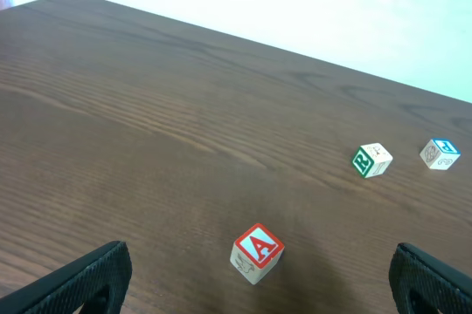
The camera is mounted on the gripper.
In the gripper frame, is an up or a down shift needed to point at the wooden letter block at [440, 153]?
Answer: down
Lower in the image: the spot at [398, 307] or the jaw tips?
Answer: the spot at [398, 307]
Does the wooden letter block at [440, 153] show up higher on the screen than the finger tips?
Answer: yes
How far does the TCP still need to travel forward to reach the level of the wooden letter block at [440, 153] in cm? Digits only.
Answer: 25.9
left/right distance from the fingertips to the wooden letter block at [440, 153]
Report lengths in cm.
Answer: right by 23.5
